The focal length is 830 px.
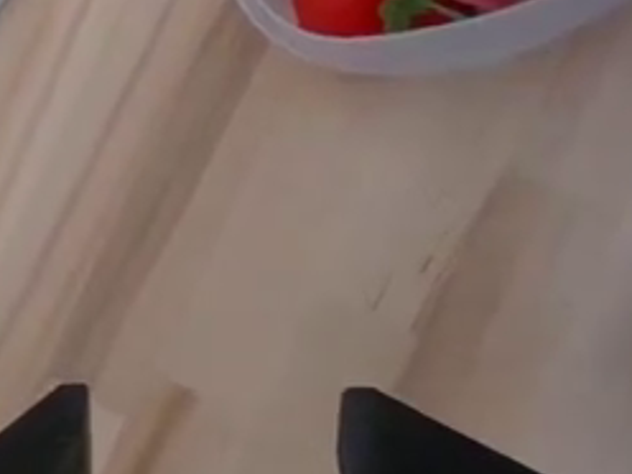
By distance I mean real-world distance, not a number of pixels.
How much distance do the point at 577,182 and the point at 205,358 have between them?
161mm

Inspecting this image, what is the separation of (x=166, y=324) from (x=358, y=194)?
0.098m

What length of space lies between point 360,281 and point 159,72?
130 mm

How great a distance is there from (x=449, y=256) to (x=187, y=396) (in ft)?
0.401

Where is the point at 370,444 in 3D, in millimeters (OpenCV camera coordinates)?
(6, 24, 96)

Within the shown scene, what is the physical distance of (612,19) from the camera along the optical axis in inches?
13.77

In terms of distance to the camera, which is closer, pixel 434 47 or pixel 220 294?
pixel 434 47

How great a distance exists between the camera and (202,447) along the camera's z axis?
0.346 metres

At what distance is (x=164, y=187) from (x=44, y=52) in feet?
0.301

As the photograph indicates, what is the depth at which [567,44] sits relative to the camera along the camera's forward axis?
350 millimetres

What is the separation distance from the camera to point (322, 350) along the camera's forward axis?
345mm

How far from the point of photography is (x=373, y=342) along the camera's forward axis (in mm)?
344

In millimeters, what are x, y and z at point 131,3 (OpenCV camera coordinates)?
(-86, -108, 378)

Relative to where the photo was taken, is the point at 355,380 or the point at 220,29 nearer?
the point at 355,380

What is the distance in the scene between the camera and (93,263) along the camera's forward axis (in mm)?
363

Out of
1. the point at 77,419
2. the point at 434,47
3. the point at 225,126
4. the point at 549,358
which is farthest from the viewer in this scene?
the point at 225,126

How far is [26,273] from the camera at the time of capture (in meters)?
0.367

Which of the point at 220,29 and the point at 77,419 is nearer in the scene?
the point at 77,419

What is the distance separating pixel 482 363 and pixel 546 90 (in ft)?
0.357

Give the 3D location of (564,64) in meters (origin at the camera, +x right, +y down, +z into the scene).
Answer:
(0.092, -0.066, 0.349)

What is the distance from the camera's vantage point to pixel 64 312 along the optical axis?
1.187 ft

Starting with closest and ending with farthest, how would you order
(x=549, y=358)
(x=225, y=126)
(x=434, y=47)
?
(x=434, y=47) < (x=549, y=358) < (x=225, y=126)

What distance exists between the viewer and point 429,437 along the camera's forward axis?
92 millimetres
